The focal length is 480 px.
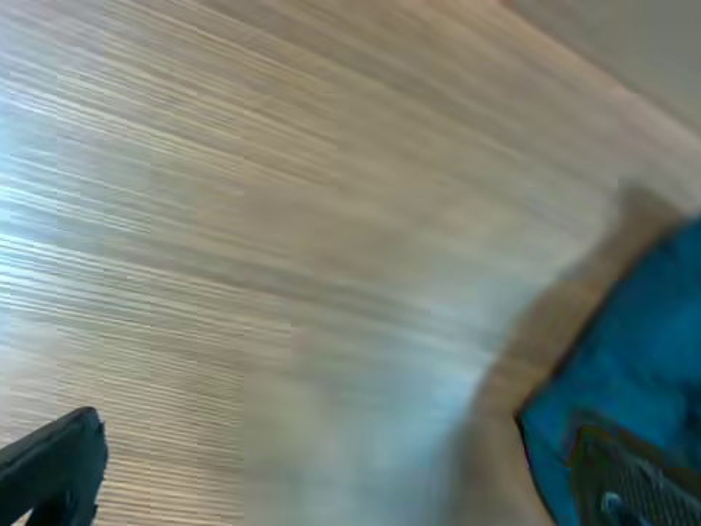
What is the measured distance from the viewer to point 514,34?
334 mm

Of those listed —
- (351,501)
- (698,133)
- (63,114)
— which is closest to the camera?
(63,114)

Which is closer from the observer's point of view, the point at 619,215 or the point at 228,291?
the point at 228,291

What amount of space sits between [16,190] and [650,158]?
0.433 metres

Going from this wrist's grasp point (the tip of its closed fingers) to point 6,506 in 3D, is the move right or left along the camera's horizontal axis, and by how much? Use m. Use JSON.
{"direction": "left", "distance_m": 0.046}

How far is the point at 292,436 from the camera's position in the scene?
0.257 m

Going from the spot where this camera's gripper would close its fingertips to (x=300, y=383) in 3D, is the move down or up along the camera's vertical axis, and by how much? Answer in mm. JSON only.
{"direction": "down", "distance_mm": 32}

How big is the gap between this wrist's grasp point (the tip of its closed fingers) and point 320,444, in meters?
0.181

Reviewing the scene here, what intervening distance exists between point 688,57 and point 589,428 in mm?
350

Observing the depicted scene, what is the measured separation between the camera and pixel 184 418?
235mm

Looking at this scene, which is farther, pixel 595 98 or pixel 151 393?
pixel 595 98

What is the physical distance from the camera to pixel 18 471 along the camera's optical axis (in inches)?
2.71

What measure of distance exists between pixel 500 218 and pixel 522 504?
192mm

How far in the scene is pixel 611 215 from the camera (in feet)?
1.191

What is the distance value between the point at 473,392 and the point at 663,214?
0.229 meters

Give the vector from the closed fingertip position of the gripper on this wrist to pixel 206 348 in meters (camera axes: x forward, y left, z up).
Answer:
(0.146, 0.070, -0.010)

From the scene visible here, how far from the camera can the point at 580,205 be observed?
35.1cm

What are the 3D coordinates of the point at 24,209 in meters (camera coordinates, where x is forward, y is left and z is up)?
(0.212, 0.150, 0.024)

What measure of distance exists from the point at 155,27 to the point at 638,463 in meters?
0.267

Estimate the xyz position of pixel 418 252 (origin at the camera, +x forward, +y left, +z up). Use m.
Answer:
(0.294, -0.042, 0.007)

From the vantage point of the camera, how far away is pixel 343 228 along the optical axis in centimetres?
27.5

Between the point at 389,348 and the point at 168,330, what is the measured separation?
0.410 ft

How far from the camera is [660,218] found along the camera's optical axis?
15.19 inches

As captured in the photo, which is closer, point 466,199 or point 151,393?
point 151,393

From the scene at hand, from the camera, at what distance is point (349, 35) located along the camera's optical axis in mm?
282

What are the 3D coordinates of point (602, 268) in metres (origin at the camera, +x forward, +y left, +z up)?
(0.357, -0.188, -0.004)

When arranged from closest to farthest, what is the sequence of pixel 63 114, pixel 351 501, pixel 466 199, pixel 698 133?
pixel 63 114 → pixel 351 501 → pixel 466 199 → pixel 698 133
